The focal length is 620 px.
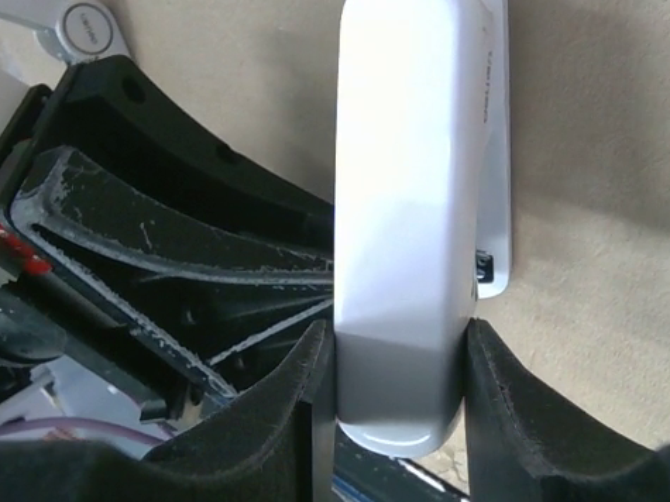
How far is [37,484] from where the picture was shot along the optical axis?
0.036m

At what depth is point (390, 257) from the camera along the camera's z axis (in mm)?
122

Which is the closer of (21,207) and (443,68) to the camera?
(443,68)

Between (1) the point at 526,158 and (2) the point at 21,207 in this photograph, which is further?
(1) the point at 526,158

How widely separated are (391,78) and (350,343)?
0.055 metres

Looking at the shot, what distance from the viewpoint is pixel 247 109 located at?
0.819 feet

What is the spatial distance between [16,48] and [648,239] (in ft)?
1.196

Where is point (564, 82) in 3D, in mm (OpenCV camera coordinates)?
(58, -42, 149)

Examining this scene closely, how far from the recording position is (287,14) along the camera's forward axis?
0.677ft

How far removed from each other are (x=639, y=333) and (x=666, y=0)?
9.3 cm

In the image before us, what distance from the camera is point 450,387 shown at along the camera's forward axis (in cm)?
12.8

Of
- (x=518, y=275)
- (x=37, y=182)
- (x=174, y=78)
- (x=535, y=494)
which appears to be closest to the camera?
(x=535, y=494)

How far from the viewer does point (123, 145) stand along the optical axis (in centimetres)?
17.8

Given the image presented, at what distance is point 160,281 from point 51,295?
0.090 ft

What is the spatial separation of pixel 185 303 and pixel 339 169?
88 millimetres

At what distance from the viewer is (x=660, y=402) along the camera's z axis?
0.177 meters

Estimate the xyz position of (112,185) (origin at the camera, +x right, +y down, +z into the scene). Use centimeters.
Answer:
(-5.5, -1.6, 16.2)

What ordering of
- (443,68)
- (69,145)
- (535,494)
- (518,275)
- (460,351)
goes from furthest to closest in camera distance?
(518,275) → (69,145) → (460,351) → (443,68) → (535,494)

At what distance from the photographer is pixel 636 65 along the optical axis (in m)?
0.134

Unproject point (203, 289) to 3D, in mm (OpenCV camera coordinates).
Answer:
(-39, 12, 189)

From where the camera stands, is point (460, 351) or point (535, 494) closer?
point (535, 494)

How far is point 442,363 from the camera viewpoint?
0.125 m

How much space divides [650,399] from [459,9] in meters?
0.138
